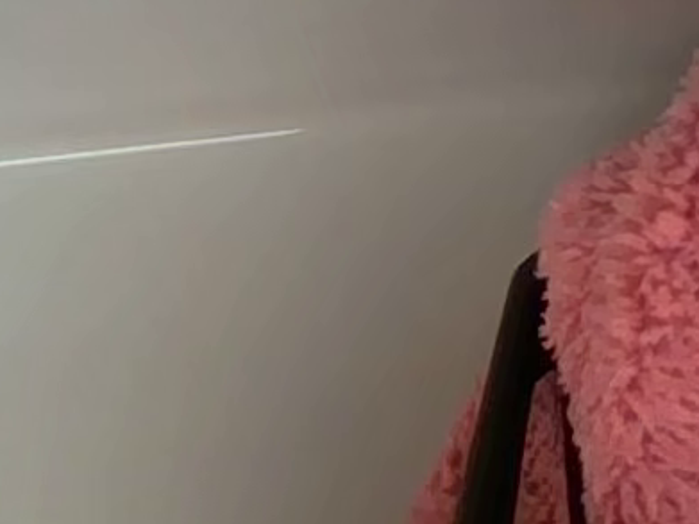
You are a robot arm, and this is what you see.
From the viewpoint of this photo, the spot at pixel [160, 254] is 18.5 cm away.
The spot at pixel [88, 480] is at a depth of 17.3 cm.
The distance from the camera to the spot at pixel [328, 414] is 17.2 cm.
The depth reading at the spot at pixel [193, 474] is 17.1 cm.
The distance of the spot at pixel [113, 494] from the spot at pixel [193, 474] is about 1.2 cm.
